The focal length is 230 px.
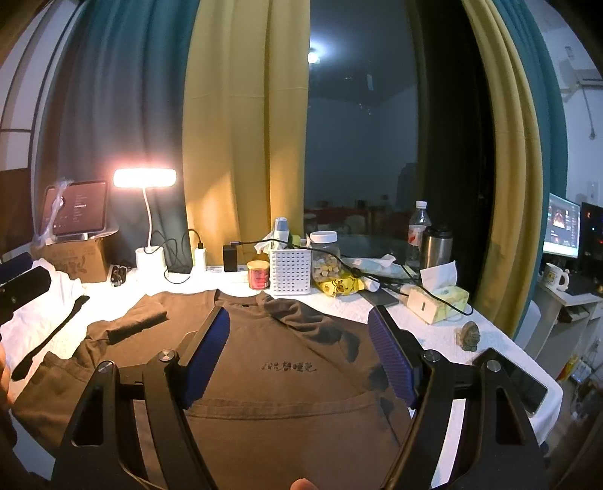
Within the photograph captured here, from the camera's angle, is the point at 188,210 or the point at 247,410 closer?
the point at 247,410

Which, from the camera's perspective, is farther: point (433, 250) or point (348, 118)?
point (348, 118)

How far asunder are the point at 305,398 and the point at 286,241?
1.253 feet

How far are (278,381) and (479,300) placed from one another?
68.9cm

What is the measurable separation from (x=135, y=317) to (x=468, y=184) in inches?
45.91

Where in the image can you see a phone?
(528, 381)

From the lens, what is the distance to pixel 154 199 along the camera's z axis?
1.809 ft

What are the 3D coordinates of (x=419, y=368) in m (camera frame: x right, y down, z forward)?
(0.043, 0.043, 0.067)

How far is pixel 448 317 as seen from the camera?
0.41m

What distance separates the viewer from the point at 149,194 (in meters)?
0.54

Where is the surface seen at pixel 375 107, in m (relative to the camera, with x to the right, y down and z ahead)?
(0.331, -0.586, 0.820)

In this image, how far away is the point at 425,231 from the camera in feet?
1.78

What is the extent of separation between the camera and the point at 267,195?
0.63m

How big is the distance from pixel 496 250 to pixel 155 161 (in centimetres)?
100.6

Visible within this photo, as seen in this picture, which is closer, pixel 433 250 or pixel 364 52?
pixel 433 250

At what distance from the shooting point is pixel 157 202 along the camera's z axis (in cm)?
56.1

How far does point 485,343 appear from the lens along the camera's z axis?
0.31m

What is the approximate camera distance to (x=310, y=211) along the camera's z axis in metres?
0.85
